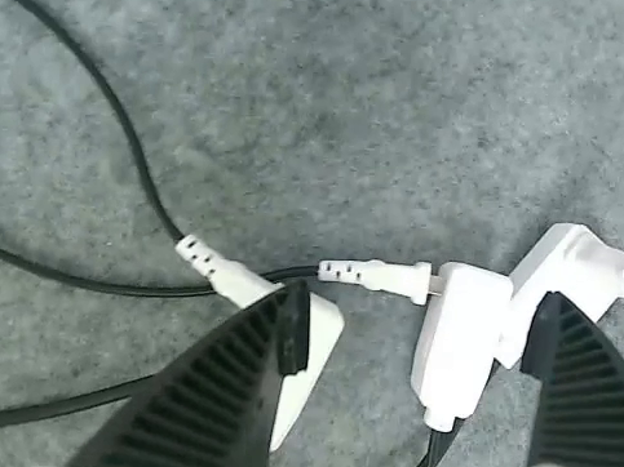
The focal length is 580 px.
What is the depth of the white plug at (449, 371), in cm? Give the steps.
Physical size ≈ 6.0 cm
Edge pixels: (433, 429), (479, 269)
Size in pixels = √((479 - 433)² + (429 - 269)²) = 166 px
Depth = focal length × physical size / size in pixels = 580 × 6.0 / 166 = 21.0 cm
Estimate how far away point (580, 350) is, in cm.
10.6
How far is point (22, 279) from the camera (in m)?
0.20
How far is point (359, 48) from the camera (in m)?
0.22
